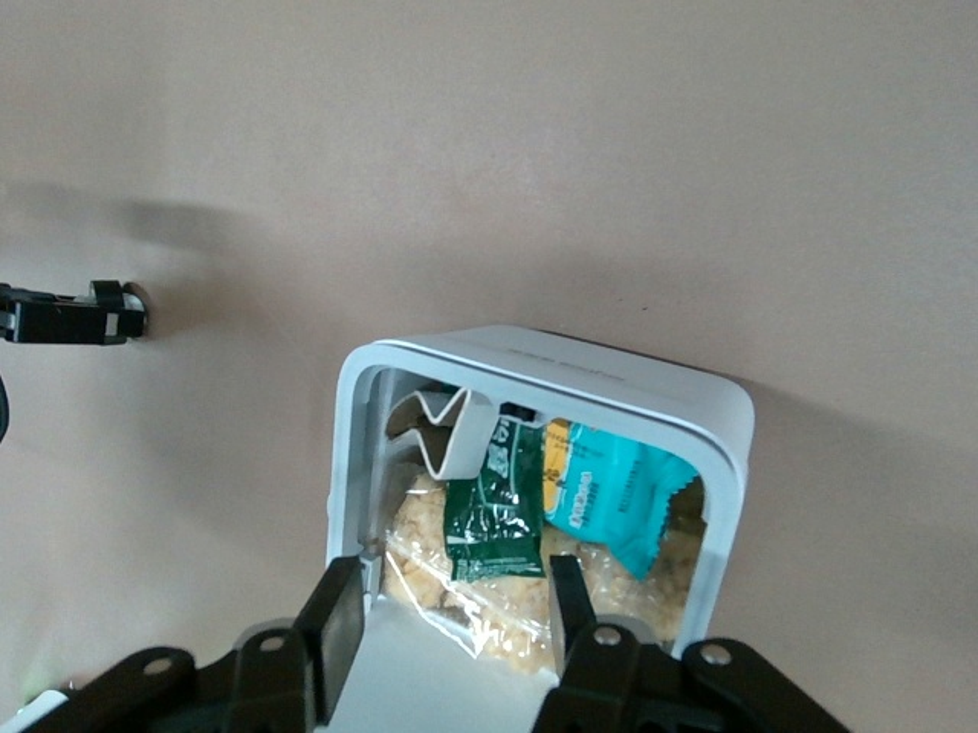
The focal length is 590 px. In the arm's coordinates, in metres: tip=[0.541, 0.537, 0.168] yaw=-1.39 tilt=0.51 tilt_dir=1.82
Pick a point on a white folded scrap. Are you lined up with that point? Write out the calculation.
White folded scrap: pixel (448, 428)
Spot straight below the gripper: (536, 514)
Error right in the image ≈ -0.037 m
Error up in the image ≈ 0.027 m
Image right, in the arm's axes = (cos(yaw), sin(yaw)) = (cos(-1.39), sin(-1.39)) = (0.180, -0.984)
Image up, in the arm's axes = (-sin(yaw), cos(yaw)) = (0.984, 0.180)
Move = error right × image right + error up × image up = -0.037 × (0.180, -0.984) + 0.027 × (0.984, 0.180) = (0.020, 0.041) m
Target = tip + move = (0.541, 0.537) + (0.020, 0.041) = (0.561, 0.578) m
Length of the move = √(0.020² + 0.041²) = 0.046 m
Lined up (within 0.02 m)? 0.046 ≥ 0.02, so no
